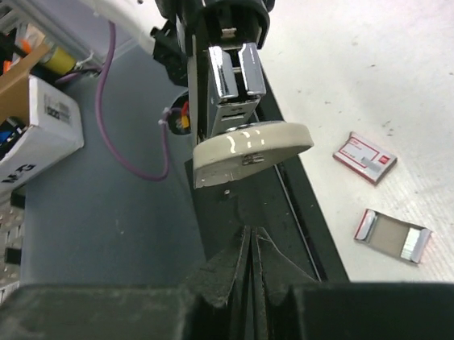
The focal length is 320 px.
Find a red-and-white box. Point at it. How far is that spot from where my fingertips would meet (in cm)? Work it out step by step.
Where the fingertips would meet: at (250, 232), depth ~ 14.9 cm
Red-and-white box: at (363, 156), depth ~ 38.3 cm
Forward = object depth - fingertip depth = 38.3 - 14.9 = 23.4 cm
Right of the fingertips ~ 13.2 cm
Down from the fingertips ~ -6.2 cm
Total distance = sqrt(forward**2 + right**2 + down**2) = sqrt(23.4**2 + 13.2**2 + (-6.2)**2) = 27.6 cm
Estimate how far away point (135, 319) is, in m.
0.032
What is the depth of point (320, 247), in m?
0.379
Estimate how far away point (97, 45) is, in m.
0.697
